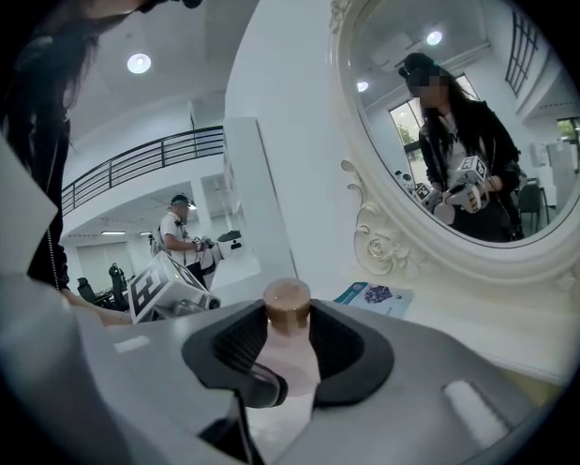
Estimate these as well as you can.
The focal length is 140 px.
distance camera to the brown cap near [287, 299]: 3.7 inches.
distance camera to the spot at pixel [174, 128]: 95.9 inches.
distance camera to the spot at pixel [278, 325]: 3.8 inches.
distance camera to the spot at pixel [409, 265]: 9.7 inches.
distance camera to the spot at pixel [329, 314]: 3.0 inches.
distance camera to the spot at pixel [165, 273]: 4.2 inches.
